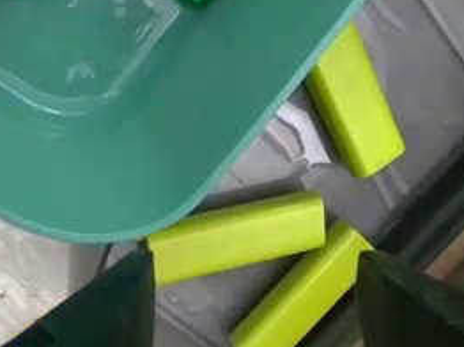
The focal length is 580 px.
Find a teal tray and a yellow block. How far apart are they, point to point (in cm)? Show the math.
Teal tray: at (100, 89), depth ≈ 21.8 cm
Yellow block: at (309, 291), depth ≈ 26.1 cm
Offset across the image ≈ 12.1 cm
Depth offset = 26.1 - 21.8 = 4.3 cm
Total distance = √(offset across the image² + depth offset²) = √(12.1² + 4.3²) = 12.8 cm
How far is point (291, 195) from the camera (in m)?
0.25
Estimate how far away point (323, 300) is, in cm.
26.4
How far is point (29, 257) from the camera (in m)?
0.24
